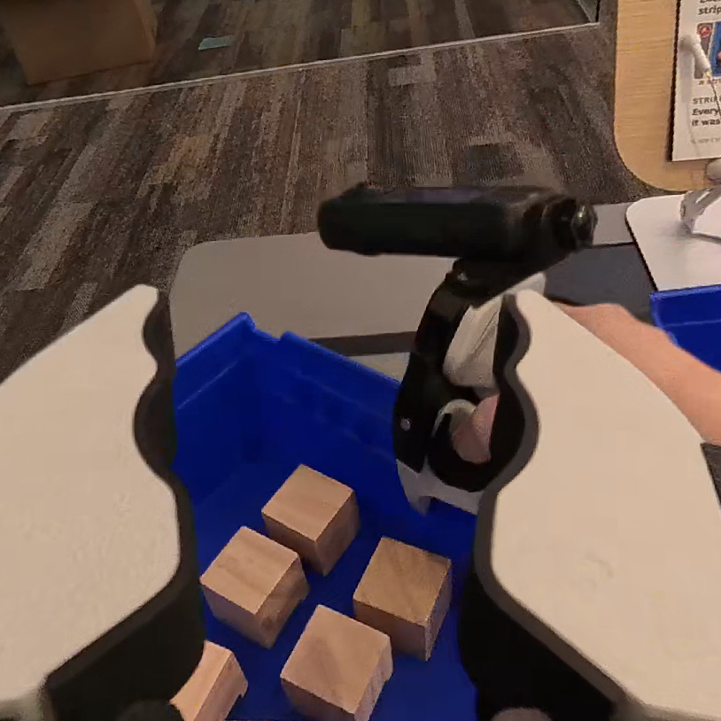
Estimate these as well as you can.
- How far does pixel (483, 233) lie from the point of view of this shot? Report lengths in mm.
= 288
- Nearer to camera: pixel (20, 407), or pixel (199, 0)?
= pixel (20, 407)
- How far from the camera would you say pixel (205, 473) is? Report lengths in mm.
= 452
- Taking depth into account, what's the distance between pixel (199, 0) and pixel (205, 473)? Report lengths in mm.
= 3836
